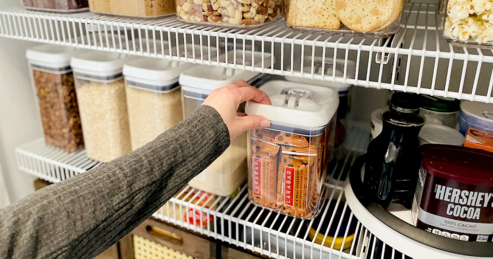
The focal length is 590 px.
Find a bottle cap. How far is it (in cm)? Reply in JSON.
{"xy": [405, 102], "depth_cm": 84.7}
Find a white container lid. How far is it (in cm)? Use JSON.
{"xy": [297, 106], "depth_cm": 90.8}
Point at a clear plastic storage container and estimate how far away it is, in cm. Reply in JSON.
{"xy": [237, 151], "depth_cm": 98.7}
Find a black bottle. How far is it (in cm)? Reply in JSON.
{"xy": [395, 153], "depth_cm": 86.7}
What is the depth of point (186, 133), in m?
0.810
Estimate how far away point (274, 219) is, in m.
0.959
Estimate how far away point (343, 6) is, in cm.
78.4
